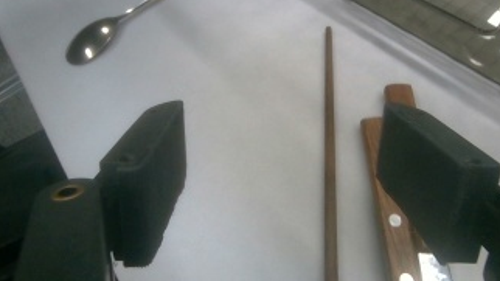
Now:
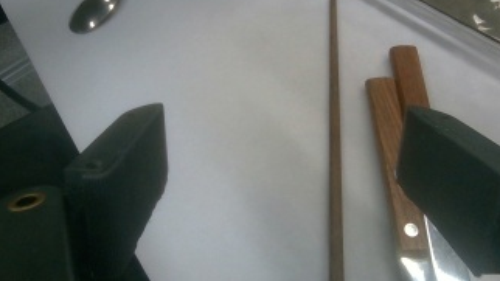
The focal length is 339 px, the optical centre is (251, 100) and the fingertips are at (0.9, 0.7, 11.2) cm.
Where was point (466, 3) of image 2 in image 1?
[460, 40]
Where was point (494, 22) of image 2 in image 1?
[487, 60]
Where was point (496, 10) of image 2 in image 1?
[489, 48]
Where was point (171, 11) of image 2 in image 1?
[168, 43]
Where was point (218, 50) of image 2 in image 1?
[214, 84]
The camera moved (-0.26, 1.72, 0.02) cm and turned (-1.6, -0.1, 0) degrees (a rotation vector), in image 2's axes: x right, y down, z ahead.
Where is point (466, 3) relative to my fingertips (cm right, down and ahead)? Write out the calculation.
Match in image 1: (460, 40)
Lens distortion: small
Without the rotation = (460, 40) rotated by (1.6, 0.1, 0) degrees = (462, 30)
Parallax in y = 30 - 3 = 27 px
Pixels from centre = 30 - 100 = -70 px
Depth = (focal length × move down - pixels from centre × move ahead) / parallax = (339 × 1.72 - (-70) × 0.02) / 27 = (583.08 - (-1.4)) / 27 = 584.48 / 27 = 21.6 cm
Right of the camera ≈ 13.9 cm
Down from the camera ≈ -6.3 cm
From the fingertips = (right, down, depth) - fingertips = (13.9, -6.3, 21.6) - (0.9, 0.7, 11.2) = (13.0, -7.0, 10.4) cm
Would the fingertips close on that exact spot? no
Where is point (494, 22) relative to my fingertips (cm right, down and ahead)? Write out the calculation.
Match in image 1: (487, 60)
Lens distortion: small
Without the rotation = (487, 60) rotated by (1.6, 0.1, 0) degrees = (489, 50)
Parallax in y = 50 - 22 = 28 px
Pixels from centre = 50 - 100 = -50 px
Depth = (focal length × move down - pixels from centre × move ahead) / parallax = (339 × 1.72 - (-50) × 0.02) / 28 = (583.08 - (-1)) / 28 = 584.08 / 28 = 20.9 cm
Right of the camera ≈ 15.2 cm
Down from the camera ≈ -4.9 cm
From the fingertips = (right, down, depth) - fingertips = (15.2, -4.9, 20.9) - (0.9, 0.7, 11.2) = (14.3, -5.6, 9.7) cm
Would the fingertips close on that exact spot? no
